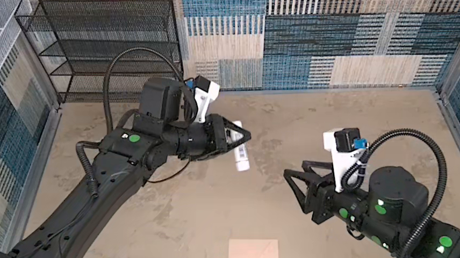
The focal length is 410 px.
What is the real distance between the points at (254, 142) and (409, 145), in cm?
42.1
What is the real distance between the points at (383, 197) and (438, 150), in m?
0.110
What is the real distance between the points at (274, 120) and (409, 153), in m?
0.370
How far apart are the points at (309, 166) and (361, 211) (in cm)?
13.6
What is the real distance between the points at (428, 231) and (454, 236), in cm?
3.2
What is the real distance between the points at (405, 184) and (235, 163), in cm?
32.1
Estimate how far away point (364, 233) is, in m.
0.586
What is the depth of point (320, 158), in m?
1.078
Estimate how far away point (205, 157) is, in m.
0.717
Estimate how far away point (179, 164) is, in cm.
106.7
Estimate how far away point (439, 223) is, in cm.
55.4
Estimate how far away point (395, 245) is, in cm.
56.1
